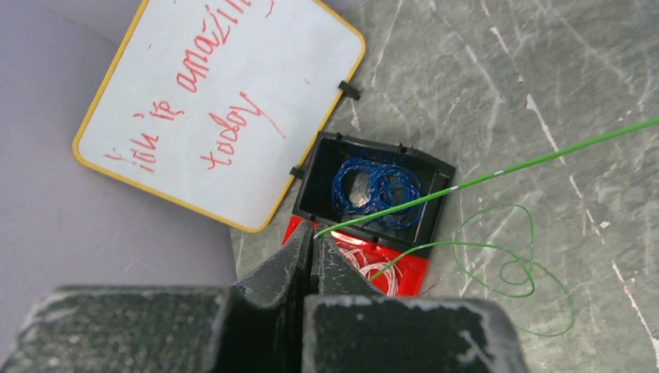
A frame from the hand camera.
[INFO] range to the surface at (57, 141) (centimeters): 41.4
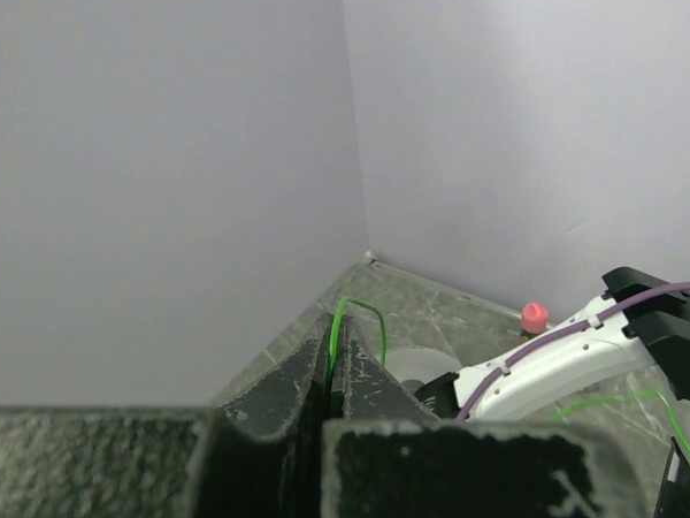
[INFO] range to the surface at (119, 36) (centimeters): 62.0
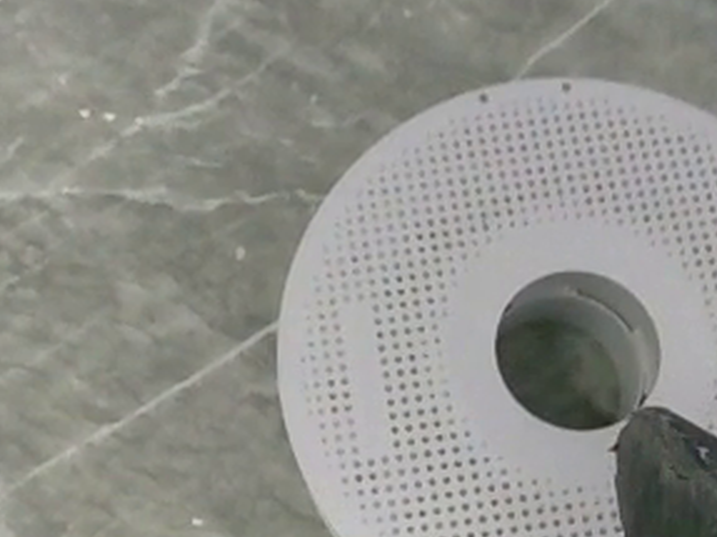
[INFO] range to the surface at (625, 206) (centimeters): 37.6
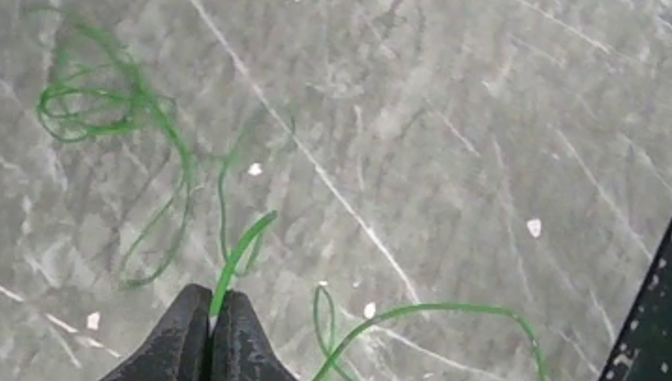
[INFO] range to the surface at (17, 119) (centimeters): 39.1
